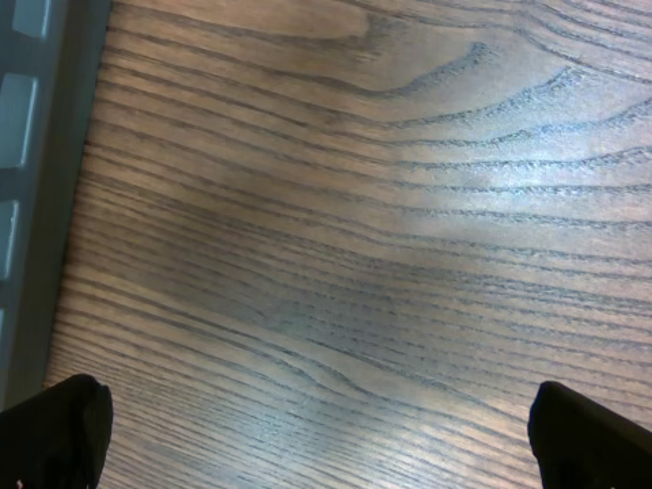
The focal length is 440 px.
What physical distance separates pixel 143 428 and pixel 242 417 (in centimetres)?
4.8

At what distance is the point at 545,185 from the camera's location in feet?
0.503

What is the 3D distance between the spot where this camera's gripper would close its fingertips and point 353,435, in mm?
99

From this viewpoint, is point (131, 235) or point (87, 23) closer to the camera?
point (87, 23)

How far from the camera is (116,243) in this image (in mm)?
178

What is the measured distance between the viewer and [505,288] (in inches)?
6.39

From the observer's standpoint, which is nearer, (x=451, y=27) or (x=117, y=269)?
(x=451, y=27)

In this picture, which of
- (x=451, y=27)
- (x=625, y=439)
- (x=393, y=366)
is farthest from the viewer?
(x=393, y=366)

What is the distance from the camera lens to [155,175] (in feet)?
0.559

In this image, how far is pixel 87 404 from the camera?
0.089m

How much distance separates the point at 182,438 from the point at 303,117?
0.483ft

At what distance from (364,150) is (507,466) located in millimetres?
137

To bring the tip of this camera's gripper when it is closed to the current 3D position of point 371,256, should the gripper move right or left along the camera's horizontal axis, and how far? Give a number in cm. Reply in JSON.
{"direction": "right", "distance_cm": 2.0}

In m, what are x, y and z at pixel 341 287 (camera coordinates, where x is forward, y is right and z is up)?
(0.170, 0.006, -0.016)

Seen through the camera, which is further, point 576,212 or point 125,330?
point 125,330

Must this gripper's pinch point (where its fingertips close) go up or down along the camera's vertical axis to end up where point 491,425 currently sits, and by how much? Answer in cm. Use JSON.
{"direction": "down", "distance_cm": 3.7}

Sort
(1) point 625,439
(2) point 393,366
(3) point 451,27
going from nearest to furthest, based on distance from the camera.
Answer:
(1) point 625,439, (3) point 451,27, (2) point 393,366

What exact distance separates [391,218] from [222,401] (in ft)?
0.347

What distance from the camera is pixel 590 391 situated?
0.166m

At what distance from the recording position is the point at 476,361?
0.169m

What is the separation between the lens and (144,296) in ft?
0.596

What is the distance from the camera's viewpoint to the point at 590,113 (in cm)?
14.7

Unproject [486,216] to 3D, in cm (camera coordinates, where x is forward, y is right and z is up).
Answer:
(15.8, 5.7, 1.0)

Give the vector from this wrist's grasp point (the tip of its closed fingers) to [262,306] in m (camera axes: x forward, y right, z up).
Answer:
(0.081, -0.022, 0.009)

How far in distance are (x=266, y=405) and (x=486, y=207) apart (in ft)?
0.387

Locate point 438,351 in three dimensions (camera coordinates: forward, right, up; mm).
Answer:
(170, 43, -41)

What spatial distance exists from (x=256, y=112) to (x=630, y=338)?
0.519 feet
